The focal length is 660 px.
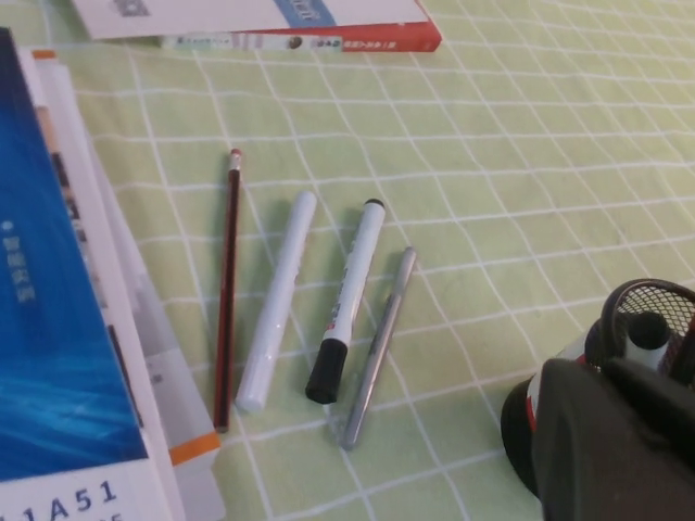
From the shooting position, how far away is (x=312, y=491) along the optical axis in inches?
12.01

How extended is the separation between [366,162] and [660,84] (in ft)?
1.337

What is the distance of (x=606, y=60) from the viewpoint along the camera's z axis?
2.228 ft

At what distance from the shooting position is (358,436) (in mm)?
328

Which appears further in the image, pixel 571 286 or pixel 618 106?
pixel 618 106

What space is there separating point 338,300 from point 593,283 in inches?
7.96

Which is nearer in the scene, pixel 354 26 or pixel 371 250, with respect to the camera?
pixel 371 250

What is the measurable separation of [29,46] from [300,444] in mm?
299

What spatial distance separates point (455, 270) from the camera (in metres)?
0.424

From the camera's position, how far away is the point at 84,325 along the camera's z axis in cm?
27.2

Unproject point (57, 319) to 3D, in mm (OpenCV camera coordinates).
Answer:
(-115, 20, 269)

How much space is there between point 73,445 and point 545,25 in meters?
0.619

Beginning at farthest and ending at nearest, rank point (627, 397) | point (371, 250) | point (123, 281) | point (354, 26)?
point (354, 26)
point (371, 250)
point (123, 281)
point (627, 397)

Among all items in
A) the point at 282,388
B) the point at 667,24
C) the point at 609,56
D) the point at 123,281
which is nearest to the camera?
the point at 123,281

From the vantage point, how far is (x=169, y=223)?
1.209 feet

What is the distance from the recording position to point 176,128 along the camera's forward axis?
414 mm

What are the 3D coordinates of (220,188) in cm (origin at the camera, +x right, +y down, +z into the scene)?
(-7.2, -4.9, 39.8)

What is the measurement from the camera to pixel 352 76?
513 mm

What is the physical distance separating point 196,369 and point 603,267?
306 mm

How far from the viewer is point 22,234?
11.27 inches

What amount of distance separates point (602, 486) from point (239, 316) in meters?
0.288

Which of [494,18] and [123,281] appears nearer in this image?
[123,281]

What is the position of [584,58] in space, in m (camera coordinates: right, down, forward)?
(0.245, -0.213, 0.666)
